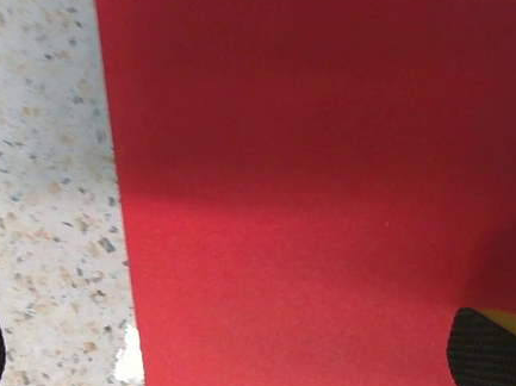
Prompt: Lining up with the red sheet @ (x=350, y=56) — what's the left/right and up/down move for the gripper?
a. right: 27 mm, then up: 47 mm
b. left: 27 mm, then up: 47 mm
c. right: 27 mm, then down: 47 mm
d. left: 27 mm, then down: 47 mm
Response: a. right: 27 mm, then up: 47 mm

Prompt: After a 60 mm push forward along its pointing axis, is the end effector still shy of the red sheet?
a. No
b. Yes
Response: a. No

